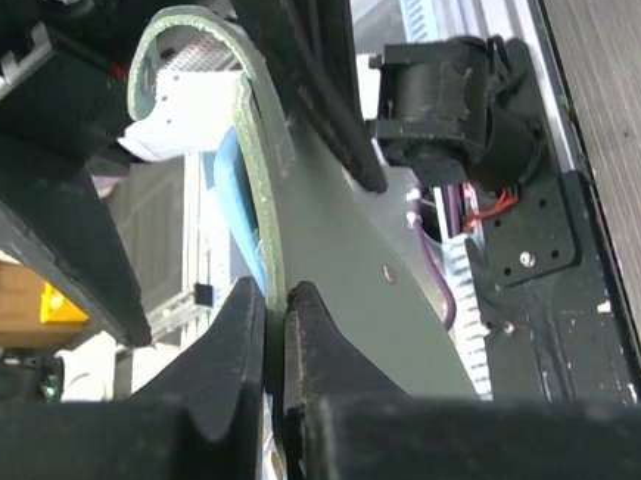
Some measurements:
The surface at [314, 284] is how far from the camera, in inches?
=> 6 in
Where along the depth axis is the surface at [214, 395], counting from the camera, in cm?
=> 8 cm
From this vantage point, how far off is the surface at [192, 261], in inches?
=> 35 in
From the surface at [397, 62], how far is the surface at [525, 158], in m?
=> 0.13 m
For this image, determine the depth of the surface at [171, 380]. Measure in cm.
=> 8 cm
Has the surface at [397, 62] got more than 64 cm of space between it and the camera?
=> No
